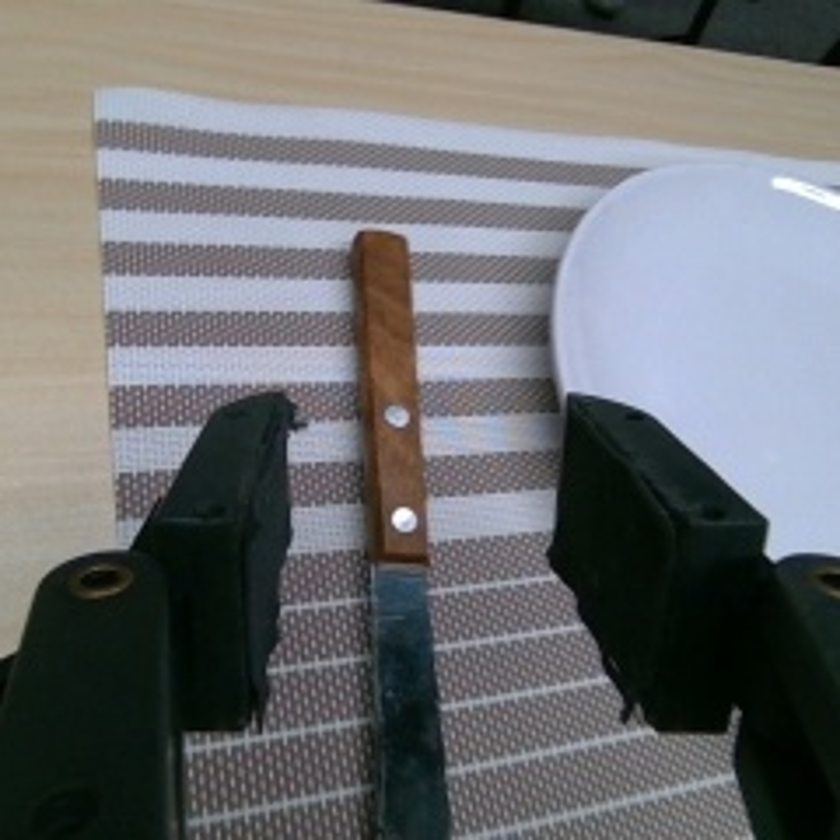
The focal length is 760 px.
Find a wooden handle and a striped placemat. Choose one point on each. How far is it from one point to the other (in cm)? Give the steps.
Wooden handle: pixel (383, 253), depth ≈ 21.4 cm
Striped placemat: pixel (243, 183), depth ≈ 22.6 cm
Gap in the image plane ≈ 4.7 cm
Depth gap = 22.6 − 21.4 = 1.2 cm
Total distance = √(gap in the image plane² + depth gap²) = √(4.7² + 1.2²) = 4.9 cm
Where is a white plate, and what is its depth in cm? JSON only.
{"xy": [768, 316], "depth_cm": 24.9}
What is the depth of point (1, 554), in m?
0.156
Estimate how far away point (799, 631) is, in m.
0.064
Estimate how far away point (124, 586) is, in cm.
6.9
